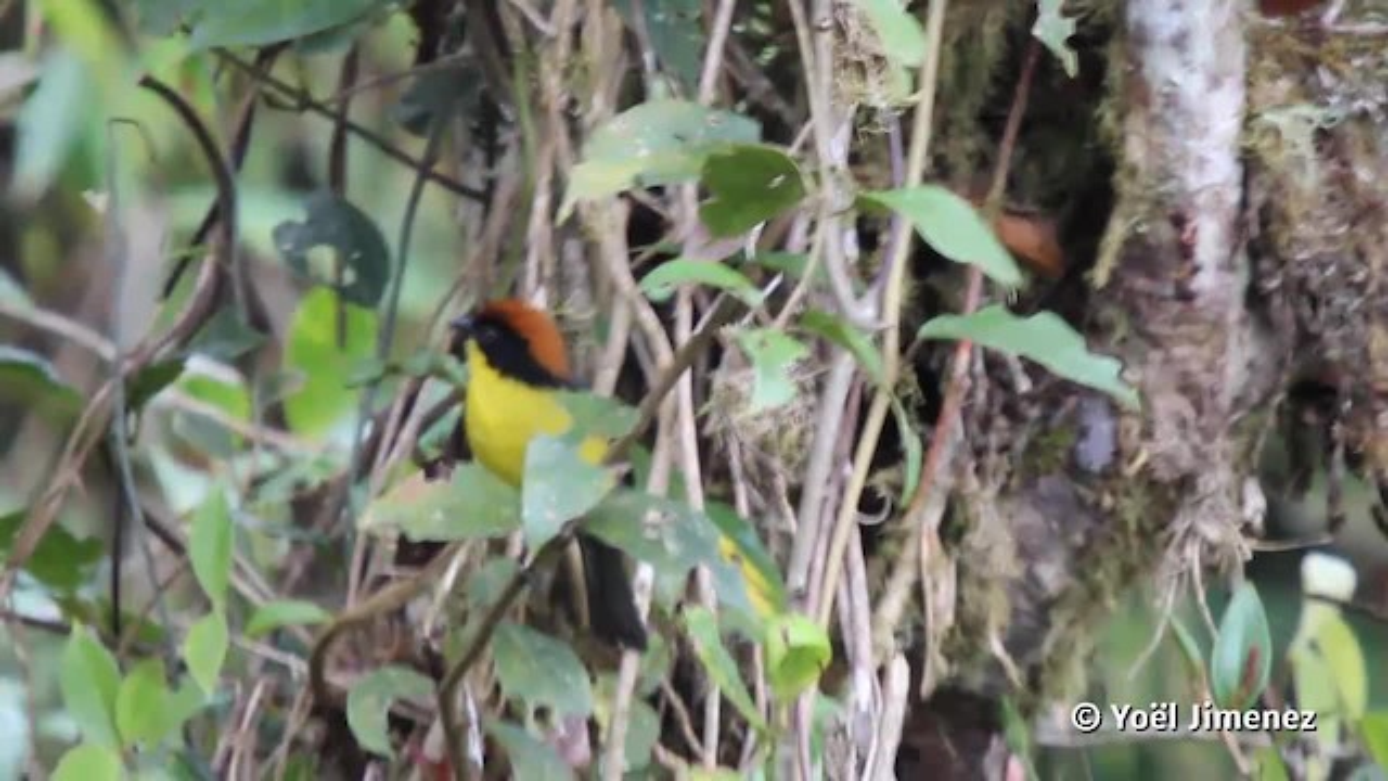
### Quick one: depth of the bird located at column 532, row 411, in meters?
1.30

### What's the distance from my viewpoint to the green leaf located at column 1037, row 346, in meters?
1.08

### When you look at this photo, can you tell me which of the two, the thin branch located at column 352, row 126 or the spot at column 634, row 152, is positioned farther away from the camera that took it?
thin branch located at column 352, row 126

### I'd like to know the distance between the thin branch located at column 352, row 126 and the green leaf located at column 1037, row 346. I need it in meters.
0.43

### Find the depth of the spot at column 1087, row 632. I need it in meters.
1.30

### What's the distance from my viewpoint to the spot at column 1013, row 471, in meters?
1.27

### the depth at the spot at column 300, row 482, in meters?
1.46

